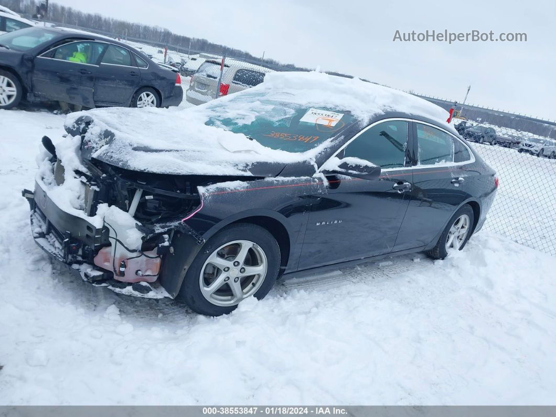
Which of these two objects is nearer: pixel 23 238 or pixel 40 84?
pixel 23 238

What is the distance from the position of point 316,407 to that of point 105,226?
1740 mm

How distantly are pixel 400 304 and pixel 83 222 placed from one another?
9.27 ft

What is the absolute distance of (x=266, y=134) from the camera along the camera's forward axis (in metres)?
3.69

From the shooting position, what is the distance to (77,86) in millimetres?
7687

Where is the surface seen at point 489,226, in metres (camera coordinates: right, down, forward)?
(3.63, 0.31, 7.17)

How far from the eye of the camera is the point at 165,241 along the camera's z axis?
2.76m

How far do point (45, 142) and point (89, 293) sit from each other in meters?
1.30

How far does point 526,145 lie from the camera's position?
81.1ft

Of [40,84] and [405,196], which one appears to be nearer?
[405,196]

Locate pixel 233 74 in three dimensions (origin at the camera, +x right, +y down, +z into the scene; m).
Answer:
(-1.22, -3.68, 11.49)

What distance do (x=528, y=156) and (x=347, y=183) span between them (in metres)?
20.8

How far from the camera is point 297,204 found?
3.20m

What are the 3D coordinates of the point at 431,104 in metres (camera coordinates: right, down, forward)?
(1.71, -1.15, 4.63)

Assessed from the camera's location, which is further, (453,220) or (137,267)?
(453,220)

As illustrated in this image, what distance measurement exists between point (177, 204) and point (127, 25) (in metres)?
71.5

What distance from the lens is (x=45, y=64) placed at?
24.0ft

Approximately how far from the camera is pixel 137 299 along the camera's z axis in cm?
325

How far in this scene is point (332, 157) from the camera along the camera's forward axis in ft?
11.2

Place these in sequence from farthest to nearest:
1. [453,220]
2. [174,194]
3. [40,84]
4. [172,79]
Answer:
[172,79]
[40,84]
[453,220]
[174,194]

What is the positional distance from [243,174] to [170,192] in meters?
0.53

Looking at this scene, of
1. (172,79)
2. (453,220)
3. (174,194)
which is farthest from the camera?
(172,79)

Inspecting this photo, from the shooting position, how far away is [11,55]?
7070mm
